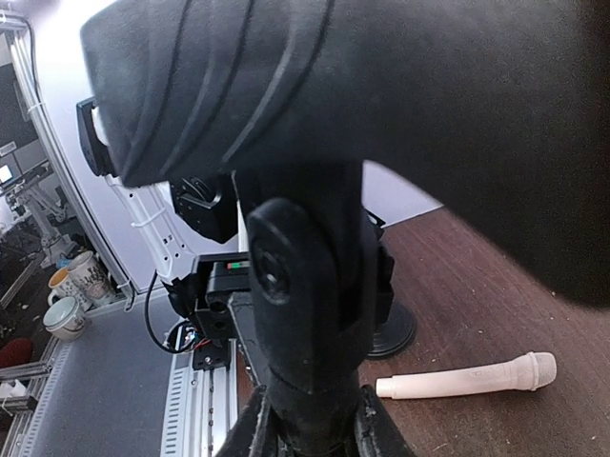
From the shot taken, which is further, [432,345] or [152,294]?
[152,294]

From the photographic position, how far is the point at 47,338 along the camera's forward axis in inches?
25.75

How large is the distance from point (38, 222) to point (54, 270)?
21.7 centimetres

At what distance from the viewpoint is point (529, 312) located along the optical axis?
1.338ft

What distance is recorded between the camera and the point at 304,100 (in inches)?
1.64

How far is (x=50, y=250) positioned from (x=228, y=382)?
109.5cm

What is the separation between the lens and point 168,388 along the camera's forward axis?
465 mm

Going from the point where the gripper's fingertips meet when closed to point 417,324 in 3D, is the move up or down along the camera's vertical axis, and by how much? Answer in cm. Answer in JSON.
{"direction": "down", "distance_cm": 9.7}

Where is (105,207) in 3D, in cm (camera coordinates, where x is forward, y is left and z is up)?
(63.7, 46.6, 4.4)

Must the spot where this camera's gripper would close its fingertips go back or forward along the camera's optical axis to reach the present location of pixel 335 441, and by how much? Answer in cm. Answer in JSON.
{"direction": "back", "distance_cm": 2.2}

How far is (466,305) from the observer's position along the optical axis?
467 mm

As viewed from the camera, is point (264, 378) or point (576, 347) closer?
point (264, 378)

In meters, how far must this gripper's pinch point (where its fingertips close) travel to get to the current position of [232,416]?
0.397

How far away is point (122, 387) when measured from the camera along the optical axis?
0.480 m

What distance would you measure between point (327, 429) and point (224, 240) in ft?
0.652

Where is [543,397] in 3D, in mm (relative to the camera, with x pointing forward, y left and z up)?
(291, -293, -214)

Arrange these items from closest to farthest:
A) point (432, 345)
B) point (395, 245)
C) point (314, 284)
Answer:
1. point (314, 284)
2. point (432, 345)
3. point (395, 245)

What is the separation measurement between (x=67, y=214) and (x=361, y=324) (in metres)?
1.365

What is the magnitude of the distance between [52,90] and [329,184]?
0.757 metres

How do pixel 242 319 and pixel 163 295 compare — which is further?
pixel 163 295

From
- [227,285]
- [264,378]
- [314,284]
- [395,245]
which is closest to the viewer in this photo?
[314,284]

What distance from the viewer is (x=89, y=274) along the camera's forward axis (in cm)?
69.3

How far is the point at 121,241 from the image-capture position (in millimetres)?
682

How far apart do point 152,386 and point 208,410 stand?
0.447 ft

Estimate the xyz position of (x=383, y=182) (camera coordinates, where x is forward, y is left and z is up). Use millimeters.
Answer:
(732, -171, 102)

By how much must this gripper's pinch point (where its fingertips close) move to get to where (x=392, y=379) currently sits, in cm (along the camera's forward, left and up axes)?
(27.9, -10.3, -14.0)

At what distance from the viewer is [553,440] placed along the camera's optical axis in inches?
9.48
